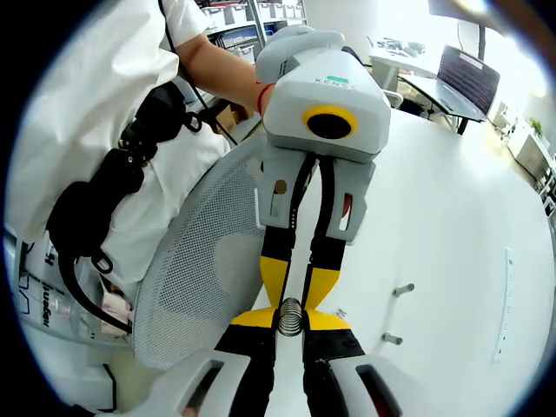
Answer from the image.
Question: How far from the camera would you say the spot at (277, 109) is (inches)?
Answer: The camera is 3.2 inches from the spot at (277, 109).

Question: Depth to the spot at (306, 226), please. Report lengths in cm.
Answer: 34.3 centimeters, roughly.

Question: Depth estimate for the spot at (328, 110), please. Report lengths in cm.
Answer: The depth is 7.0 centimeters.

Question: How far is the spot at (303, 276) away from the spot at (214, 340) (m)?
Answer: It's about 0.195 meters.

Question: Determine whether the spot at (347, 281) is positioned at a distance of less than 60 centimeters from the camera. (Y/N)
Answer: Y.

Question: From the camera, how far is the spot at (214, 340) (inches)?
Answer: About 9.9 inches from the camera.

